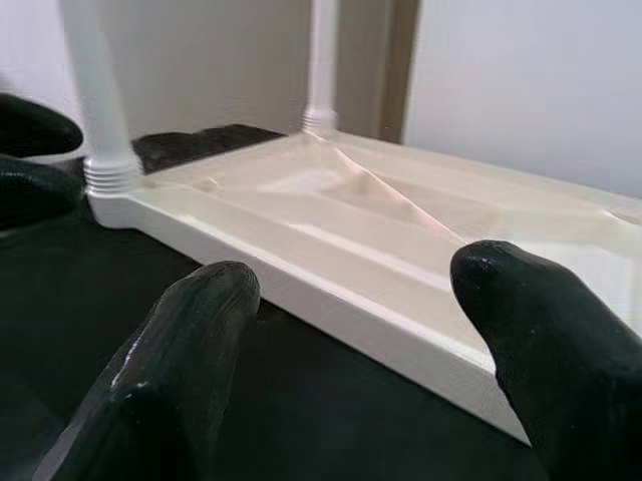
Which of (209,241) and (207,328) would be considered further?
(209,241)

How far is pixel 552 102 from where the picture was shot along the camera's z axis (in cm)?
44.6

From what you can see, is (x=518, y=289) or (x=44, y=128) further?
(x=44, y=128)

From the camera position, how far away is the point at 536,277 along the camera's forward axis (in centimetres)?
7.5

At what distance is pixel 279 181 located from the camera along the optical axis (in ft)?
1.33

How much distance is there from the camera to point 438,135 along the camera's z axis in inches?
20.11

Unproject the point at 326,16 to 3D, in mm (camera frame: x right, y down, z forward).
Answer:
(8, -277, 512)

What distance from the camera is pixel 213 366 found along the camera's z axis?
6.9 cm

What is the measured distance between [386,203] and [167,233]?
0.616ft

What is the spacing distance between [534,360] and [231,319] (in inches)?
2.18

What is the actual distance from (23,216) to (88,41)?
0.802ft

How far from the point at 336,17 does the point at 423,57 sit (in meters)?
0.12

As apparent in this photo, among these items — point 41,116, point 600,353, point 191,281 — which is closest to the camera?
point 600,353

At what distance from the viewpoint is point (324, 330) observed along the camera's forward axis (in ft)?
0.72

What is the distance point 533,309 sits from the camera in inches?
2.82

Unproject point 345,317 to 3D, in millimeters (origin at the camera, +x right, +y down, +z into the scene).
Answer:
(13, 42, 210)

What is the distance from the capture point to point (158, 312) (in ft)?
0.23

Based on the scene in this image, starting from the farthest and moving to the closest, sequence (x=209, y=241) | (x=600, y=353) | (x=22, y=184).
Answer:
(x=209, y=241), (x=22, y=184), (x=600, y=353)

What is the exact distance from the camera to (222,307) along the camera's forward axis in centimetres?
7.7

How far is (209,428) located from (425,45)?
0.52m

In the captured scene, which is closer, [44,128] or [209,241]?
[44,128]

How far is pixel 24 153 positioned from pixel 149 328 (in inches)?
7.12

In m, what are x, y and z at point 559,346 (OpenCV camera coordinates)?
(0.038, 0.018, 0.064)
